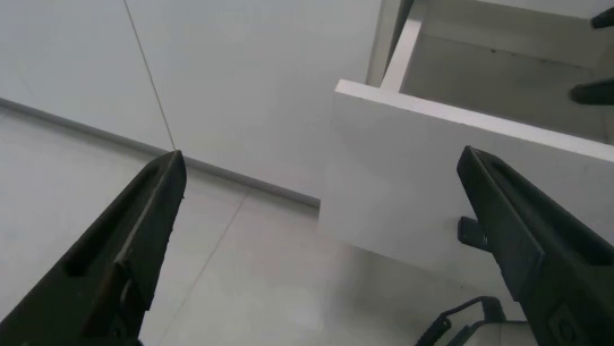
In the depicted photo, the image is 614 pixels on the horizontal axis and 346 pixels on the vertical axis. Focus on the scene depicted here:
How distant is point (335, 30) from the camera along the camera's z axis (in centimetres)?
49.1

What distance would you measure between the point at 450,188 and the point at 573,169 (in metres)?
0.09

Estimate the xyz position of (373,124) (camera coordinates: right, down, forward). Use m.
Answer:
(0.052, -0.039, 0.297)

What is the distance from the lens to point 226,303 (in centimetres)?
74.5

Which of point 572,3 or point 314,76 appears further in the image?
point 314,76

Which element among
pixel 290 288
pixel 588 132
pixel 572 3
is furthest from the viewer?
pixel 290 288

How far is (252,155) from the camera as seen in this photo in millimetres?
749

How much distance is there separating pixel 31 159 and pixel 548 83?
1.16 m

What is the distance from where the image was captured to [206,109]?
68.9 cm

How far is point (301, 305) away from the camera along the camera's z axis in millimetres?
745

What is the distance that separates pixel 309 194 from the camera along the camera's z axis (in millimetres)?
773

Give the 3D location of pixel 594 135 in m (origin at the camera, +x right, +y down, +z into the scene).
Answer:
(0.369, -0.048, 0.480)

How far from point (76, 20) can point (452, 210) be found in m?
0.68

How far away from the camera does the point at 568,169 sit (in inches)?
10.57

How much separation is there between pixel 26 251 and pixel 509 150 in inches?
37.83

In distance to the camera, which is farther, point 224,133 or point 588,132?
point 224,133

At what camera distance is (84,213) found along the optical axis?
2.825 feet

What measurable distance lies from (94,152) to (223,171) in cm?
37.0

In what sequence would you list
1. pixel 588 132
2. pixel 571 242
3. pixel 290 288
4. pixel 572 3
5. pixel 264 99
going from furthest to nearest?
pixel 290 288 > pixel 264 99 > pixel 588 132 > pixel 572 3 > pixel 571 242

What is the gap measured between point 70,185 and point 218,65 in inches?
23.00

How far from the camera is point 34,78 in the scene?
80.9 cm

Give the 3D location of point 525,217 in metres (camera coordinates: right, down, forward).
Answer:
(0.057, 0.012, 0.098)

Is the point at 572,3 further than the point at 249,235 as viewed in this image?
No
